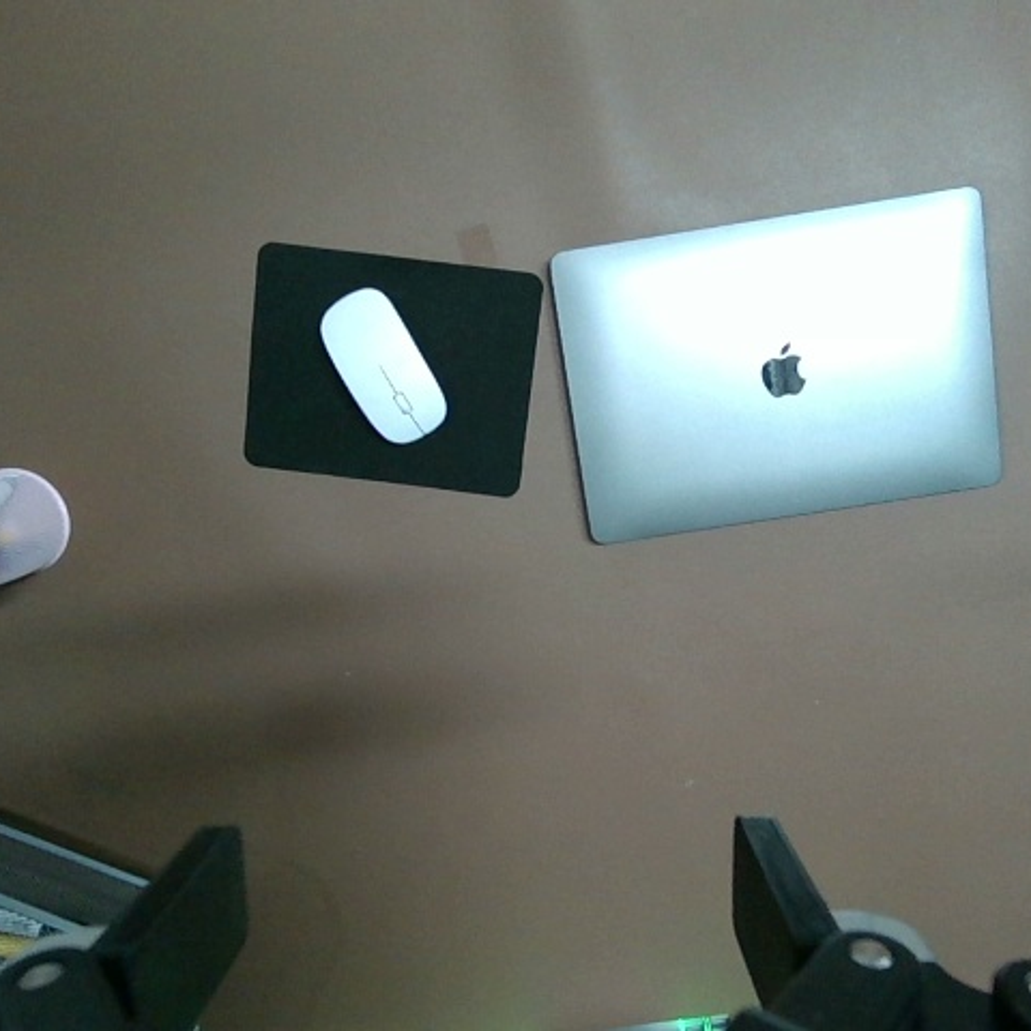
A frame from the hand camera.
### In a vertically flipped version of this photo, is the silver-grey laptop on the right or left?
Right

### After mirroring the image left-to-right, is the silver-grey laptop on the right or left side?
Left

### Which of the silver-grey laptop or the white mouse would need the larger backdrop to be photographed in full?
The silver-grey laptop

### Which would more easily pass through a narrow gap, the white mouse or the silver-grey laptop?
The white mouse

